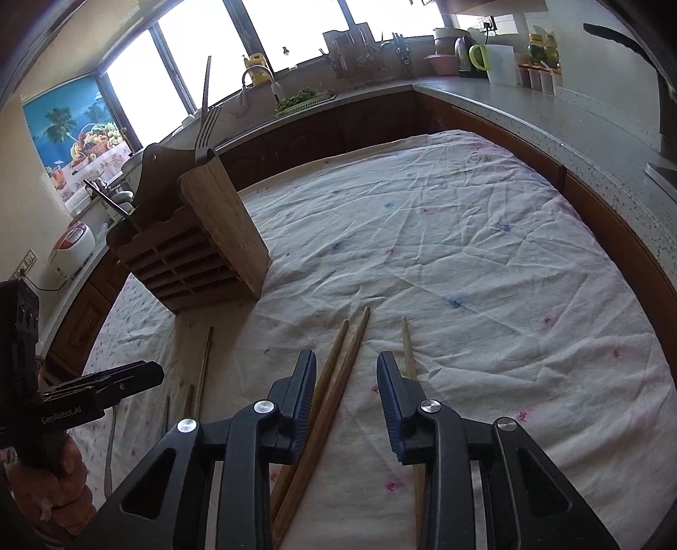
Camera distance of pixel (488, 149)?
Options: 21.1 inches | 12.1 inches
12.1 inches
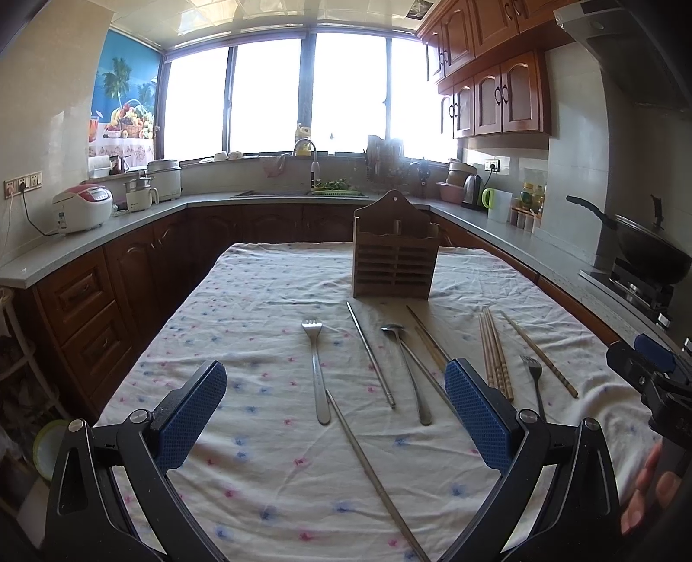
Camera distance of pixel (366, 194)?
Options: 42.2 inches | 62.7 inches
62.7 inches
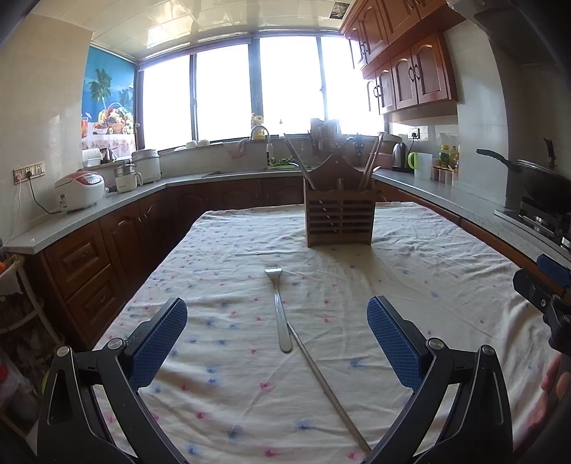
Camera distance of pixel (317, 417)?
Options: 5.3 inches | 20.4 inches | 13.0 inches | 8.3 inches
5.3 inches
